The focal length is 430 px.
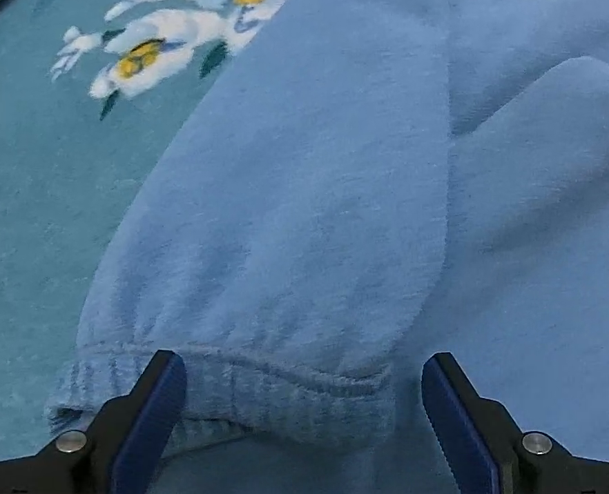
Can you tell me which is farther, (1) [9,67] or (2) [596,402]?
(1) [9,67]

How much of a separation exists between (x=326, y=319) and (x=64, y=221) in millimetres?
135

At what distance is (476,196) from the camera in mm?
138

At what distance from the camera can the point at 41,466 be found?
0.06 metres

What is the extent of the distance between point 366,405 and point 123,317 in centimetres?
8.4

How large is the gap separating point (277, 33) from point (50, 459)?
0.15 metres

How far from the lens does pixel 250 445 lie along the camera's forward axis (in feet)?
0.47

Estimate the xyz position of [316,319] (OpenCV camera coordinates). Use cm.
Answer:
(0.4, 2.2, 12.7)

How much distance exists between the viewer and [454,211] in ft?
0.46

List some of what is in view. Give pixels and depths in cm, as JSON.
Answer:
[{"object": "floral bed blanket", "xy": [2, 200], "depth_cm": 18.6}, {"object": "ribbed elastic cuff", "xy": [264, 392], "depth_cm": 12.5}]

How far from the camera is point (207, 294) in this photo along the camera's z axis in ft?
0.43

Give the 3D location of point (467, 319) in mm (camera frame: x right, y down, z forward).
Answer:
(57, 26, 140)

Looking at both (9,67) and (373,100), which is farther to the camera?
(9,67)

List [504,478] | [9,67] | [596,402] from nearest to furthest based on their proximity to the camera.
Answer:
[504,478] < [596,402] < [9,67]

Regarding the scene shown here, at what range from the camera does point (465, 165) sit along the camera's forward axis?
14.2cm

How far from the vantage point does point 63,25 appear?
0.652ft

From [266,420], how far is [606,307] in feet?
0.43

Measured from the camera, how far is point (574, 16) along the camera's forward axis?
0.466 feet
